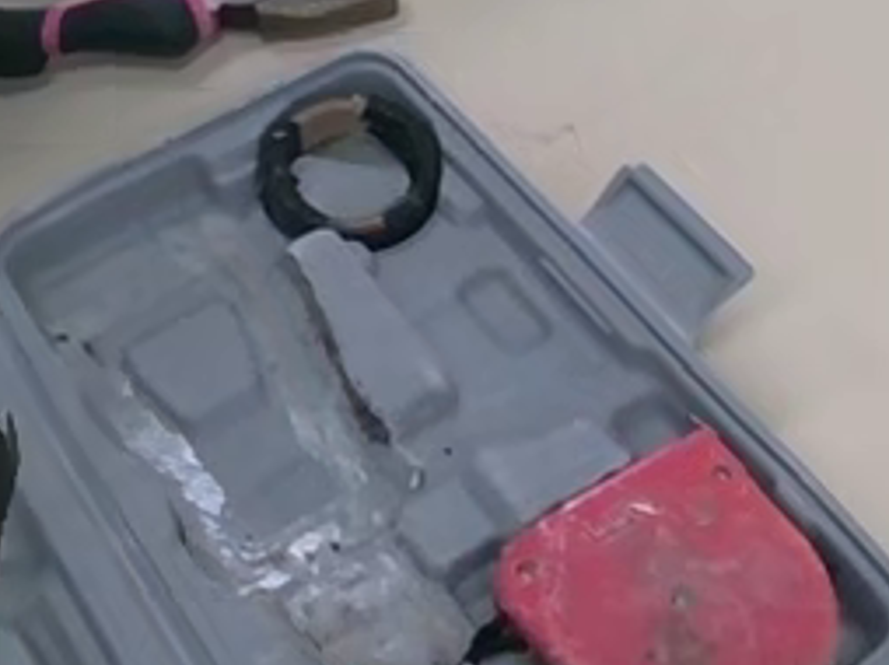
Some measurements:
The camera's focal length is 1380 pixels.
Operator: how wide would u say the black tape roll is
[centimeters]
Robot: Approximately 4.4 cm
